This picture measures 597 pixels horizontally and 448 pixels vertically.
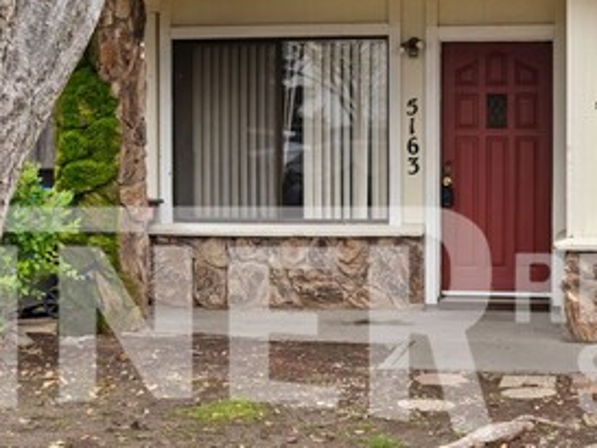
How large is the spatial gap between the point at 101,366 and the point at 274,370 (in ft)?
3.56

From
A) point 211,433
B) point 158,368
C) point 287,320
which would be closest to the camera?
point 211,433

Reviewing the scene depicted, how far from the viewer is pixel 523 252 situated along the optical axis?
785cm

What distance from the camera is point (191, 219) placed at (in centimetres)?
828

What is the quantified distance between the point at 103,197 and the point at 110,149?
14.4 inches

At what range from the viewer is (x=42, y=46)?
2799mm

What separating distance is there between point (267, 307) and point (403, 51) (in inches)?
94.4

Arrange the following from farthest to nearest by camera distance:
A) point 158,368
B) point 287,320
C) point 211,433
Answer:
point 287,320 > point 158,368 > point 211,433

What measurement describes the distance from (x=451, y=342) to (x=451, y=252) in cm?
155

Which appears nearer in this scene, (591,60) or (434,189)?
(591,60)

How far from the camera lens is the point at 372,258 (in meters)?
7.88

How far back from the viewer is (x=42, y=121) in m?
2.94

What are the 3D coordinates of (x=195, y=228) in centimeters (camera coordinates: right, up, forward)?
(-83, -3, 808)

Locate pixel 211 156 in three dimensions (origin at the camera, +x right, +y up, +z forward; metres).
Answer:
(-0.73, 0.59, 8.33)

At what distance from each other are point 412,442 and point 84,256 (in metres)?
3.61

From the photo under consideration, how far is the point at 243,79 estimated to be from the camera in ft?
26.9

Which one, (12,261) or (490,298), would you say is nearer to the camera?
(12,261)

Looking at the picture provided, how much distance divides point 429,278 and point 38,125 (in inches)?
210

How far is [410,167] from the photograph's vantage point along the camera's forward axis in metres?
7.88

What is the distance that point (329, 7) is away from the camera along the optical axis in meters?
7.86

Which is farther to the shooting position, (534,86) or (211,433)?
(534,86)

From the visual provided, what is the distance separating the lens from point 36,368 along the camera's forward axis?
20.5ft

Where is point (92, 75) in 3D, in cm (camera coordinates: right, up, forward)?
(-152, 113, 739)
